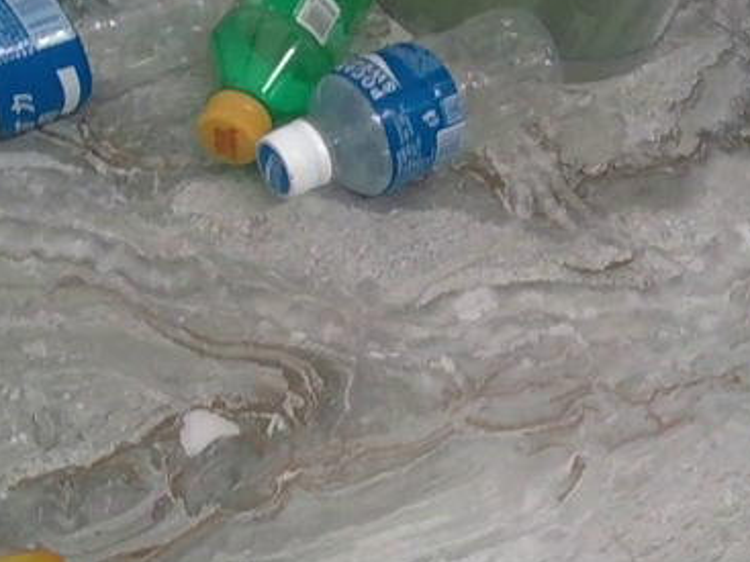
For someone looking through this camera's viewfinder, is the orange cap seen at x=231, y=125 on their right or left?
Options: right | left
left
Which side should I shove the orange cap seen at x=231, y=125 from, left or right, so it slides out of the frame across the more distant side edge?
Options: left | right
left
